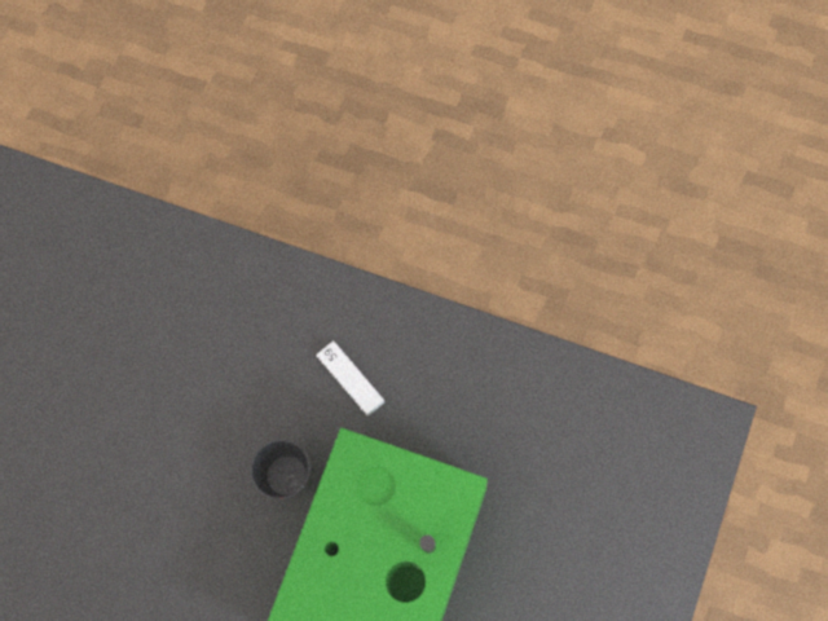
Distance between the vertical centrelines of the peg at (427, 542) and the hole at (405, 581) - 3.5 cm
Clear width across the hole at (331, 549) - 1.3 cm
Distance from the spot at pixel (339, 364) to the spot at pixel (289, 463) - 10.3 cm
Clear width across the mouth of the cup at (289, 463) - 5.0 cm
